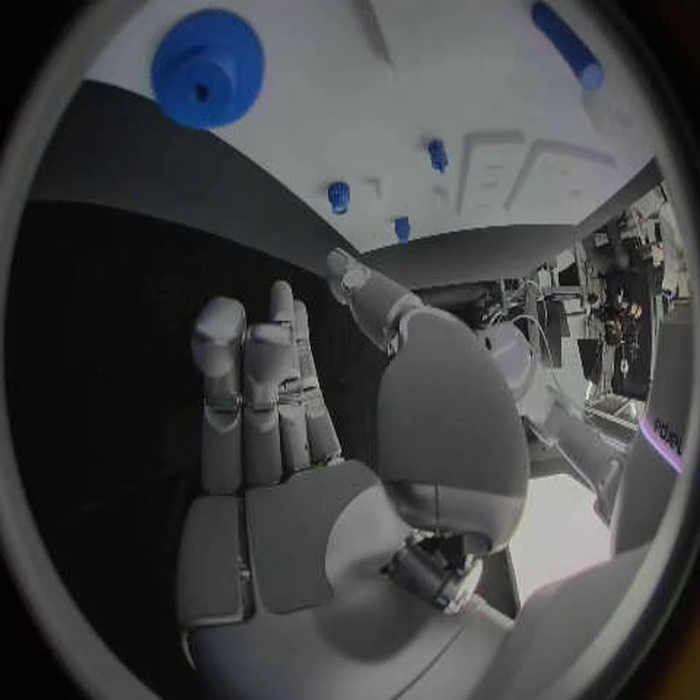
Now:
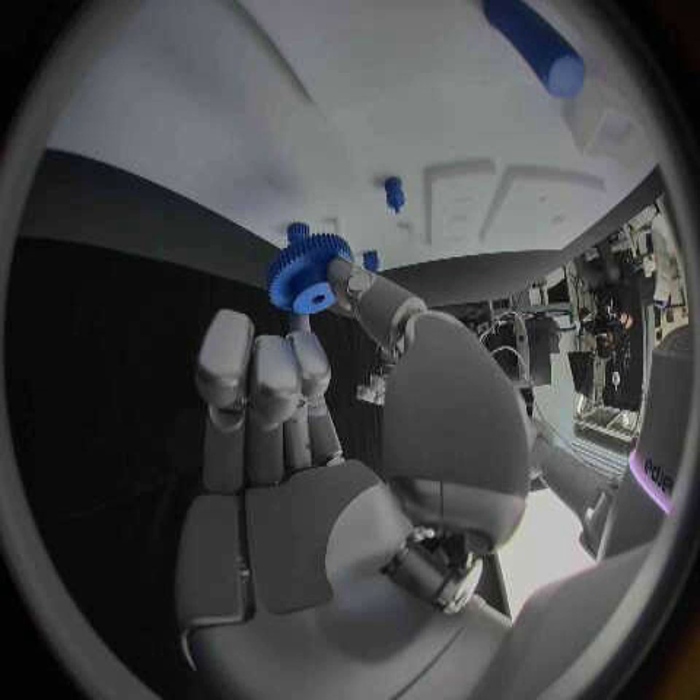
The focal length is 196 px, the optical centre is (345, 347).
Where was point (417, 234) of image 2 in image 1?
[450, 201]
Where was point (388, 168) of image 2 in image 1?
[434, 132]
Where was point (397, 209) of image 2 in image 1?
[442, 169]
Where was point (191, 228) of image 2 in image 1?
[227, 185]
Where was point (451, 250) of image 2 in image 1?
[477, 219]
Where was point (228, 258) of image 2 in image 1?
[258, 224]
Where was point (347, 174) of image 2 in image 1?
[397, 134]
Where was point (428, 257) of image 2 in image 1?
[456, 226]
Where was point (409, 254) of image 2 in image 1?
[437, 223]
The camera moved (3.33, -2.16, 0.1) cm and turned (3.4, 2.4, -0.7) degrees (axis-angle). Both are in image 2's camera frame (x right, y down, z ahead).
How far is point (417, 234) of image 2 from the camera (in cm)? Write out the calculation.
In image 1: (450, 201)
Lens distortion: too large to triangulate
Estimated depth ≈ 19.7 cm
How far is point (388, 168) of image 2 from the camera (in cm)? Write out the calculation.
In image 1: (434, 132)
Lens distortion: too large to triangulate
Estimated depth ≈ 11.2 cm
